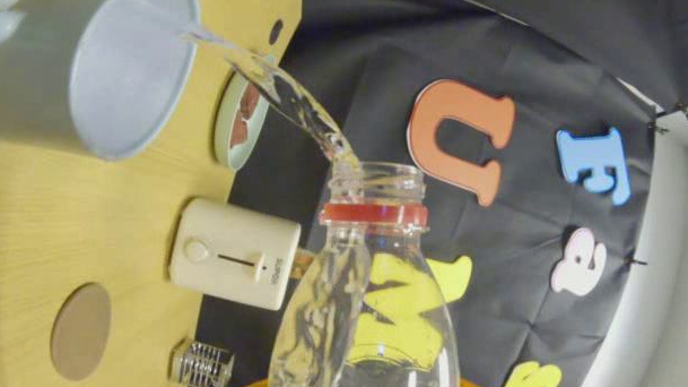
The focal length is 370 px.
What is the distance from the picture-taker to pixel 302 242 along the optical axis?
0.810 m

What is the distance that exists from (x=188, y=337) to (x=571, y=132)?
121.8 centimetres

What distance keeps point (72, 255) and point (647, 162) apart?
1673mm

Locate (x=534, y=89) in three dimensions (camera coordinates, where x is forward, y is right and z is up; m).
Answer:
(0.959, 0.555, 0.368)

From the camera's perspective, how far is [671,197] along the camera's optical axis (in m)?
1.253

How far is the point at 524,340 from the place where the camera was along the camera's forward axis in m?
0.971

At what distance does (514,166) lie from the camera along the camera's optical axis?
96.0 cm

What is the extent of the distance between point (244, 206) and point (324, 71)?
0.404 metres

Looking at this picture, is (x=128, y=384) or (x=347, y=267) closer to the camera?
(x=347, y=267)

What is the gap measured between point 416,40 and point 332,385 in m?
0.972

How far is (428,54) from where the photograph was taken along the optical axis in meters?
0.897

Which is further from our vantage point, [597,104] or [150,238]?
[597,104]

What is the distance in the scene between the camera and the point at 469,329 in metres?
0.925

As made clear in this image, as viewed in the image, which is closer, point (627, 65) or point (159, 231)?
point (159, 231)

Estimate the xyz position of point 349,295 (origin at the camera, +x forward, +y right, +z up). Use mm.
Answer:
(97, 1, -32)

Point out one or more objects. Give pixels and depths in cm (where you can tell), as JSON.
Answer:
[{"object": "round brown coaster", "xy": [81, 330], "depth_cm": 22.8}, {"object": "small clear ridged glass", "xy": [206, 366]}, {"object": "small round dish", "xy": [241, 119]}, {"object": "clear plastic bottle", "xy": [362, 368]}, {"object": "pale grey cup", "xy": [79, 68]}]

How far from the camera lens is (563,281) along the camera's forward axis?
3.287 ft

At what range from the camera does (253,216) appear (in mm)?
458
